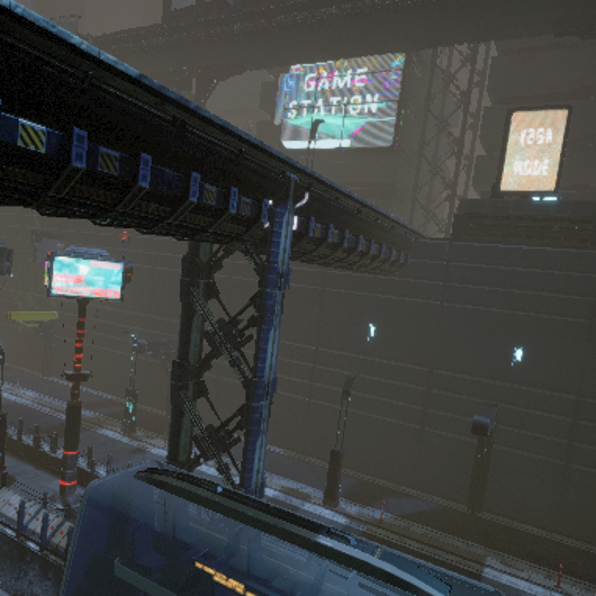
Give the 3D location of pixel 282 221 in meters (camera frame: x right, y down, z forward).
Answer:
(-0.45, -1.93, 12.96)

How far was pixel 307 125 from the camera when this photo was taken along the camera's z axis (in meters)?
38.8

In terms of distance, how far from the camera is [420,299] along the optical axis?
24.4m

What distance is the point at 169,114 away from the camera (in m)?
9.21

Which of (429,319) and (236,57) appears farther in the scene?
(236,57)

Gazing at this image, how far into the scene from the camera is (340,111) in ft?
124

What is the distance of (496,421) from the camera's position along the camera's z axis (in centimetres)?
2253

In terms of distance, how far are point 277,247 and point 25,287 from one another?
32594 mm

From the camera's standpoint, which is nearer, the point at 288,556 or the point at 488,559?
the point at 288,556

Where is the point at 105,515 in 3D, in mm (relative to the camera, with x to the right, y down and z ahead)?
(-4197, 4734, 10342)

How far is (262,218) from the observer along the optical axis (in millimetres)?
11872

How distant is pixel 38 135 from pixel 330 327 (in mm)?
20799

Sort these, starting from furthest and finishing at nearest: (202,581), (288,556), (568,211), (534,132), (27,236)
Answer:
(27,236) → (534,132) → (568,211) → (288,556) → (202,581)

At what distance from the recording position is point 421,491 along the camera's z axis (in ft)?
78.9

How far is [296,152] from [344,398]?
23761 millimetres

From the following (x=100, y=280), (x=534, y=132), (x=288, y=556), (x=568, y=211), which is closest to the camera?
(x=288, y=556)

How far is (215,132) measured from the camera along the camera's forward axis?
1006 centimetres

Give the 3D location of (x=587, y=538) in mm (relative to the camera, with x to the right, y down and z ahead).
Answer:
(11938, 10068, 21194)

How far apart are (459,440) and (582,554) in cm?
614

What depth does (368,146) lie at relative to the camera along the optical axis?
36.6 meters

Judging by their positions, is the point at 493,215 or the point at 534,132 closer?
the point at 493,215

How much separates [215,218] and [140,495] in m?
6.63

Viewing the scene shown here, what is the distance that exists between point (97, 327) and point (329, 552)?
2972 cm
